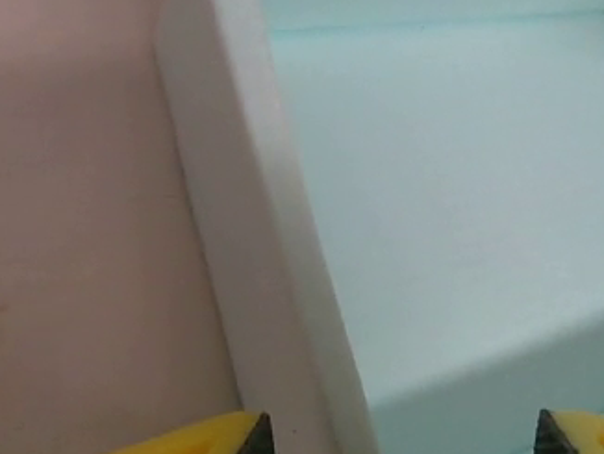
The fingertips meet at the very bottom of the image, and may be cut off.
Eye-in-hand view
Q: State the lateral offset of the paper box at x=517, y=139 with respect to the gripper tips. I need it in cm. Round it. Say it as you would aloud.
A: right three centimetres
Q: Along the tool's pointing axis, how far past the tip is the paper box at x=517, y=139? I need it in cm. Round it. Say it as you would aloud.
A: nine centimetres
